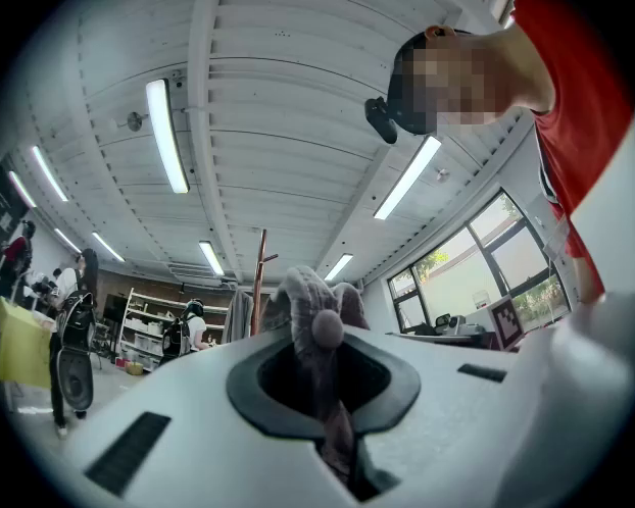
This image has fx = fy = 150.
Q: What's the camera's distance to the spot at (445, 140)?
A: approx. 133.6 cm
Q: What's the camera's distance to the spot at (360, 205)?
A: approx. 204.0 cm
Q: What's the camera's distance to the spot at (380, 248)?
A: approx. 343.9 cm
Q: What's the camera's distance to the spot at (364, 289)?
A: approx. 492.7 cm
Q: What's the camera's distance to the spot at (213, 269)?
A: approx. 279.9 cm
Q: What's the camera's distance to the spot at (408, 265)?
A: approx. 370.8 cm
